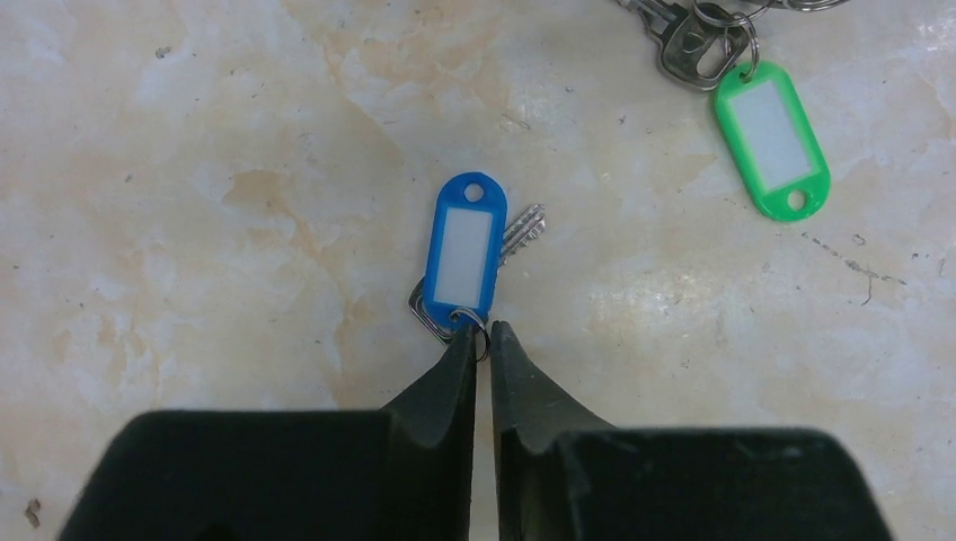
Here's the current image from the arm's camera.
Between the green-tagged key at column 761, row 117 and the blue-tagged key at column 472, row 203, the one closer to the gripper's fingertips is the blue-tagged key.
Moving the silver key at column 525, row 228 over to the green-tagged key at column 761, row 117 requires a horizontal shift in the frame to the right.
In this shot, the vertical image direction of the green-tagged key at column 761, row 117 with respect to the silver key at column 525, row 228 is up.
